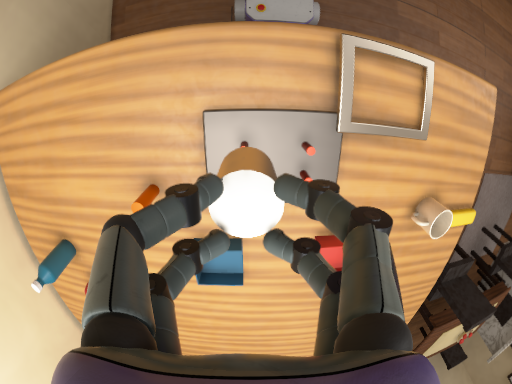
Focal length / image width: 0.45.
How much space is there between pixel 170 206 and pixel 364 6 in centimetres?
165.8

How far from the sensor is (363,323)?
0.130 feet

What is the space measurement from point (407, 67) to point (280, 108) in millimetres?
315

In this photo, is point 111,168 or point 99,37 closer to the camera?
point 111,168

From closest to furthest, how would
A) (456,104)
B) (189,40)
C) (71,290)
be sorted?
(189,40)
(456,104)
(71,290)

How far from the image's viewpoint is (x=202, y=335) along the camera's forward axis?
74.5 centimetres

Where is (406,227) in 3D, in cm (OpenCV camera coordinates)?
(43.6, 10.3, 55.7)

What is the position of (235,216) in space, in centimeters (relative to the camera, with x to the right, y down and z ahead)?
(-1.3, 1.5, 14.0)

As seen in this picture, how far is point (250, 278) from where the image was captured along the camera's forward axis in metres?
0.606

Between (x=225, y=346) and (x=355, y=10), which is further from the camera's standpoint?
(x=355, y=10)

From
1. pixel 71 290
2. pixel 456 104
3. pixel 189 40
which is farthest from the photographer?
pixel 71 290

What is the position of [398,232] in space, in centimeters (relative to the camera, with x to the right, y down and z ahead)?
(41.0, 11.7, 56.3)

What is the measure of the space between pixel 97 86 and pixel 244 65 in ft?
1.061

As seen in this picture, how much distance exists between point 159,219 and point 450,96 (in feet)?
2.203

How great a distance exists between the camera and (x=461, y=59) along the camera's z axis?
42.50 inches

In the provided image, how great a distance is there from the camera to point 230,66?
383 millimetres

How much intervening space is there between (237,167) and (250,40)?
353 millimetres

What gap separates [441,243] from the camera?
1.970 ft

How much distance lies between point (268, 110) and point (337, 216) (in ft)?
1.178

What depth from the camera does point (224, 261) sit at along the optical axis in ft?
1.871

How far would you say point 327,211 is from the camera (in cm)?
9.4

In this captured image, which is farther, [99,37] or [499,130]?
[499,130]

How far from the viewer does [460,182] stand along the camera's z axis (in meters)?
0.502
